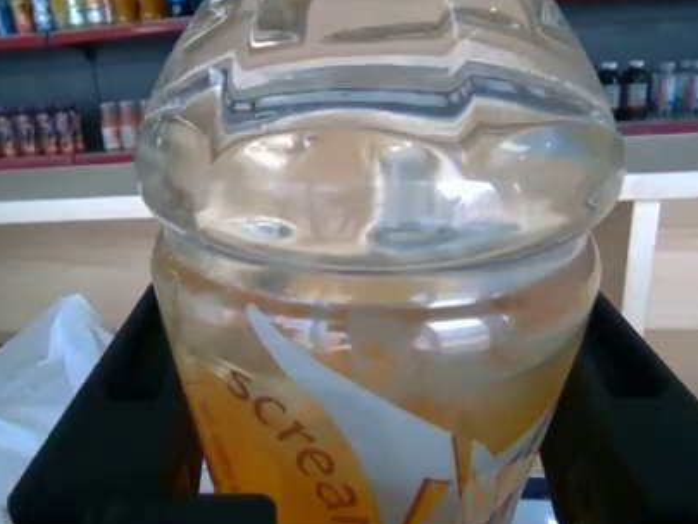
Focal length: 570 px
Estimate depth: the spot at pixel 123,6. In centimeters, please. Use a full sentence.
Measured from the camera, the spot at pixel 123,6 is 169.8 cm away.

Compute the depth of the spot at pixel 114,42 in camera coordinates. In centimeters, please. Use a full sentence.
In this image, the depth of the spot at pixel 114,42 is roughly 187.7 cm.

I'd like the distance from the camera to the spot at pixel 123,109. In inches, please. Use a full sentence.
The estimated depth of the spot at pixel 123,109 from the camera is 71.2 in.

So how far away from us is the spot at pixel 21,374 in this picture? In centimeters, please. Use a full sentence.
Relative to the camera, the spot at pixel 21,374 sits at a depth of 33.2 cm.

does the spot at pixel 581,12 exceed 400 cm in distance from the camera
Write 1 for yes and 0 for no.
0

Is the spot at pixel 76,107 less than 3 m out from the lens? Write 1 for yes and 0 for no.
1

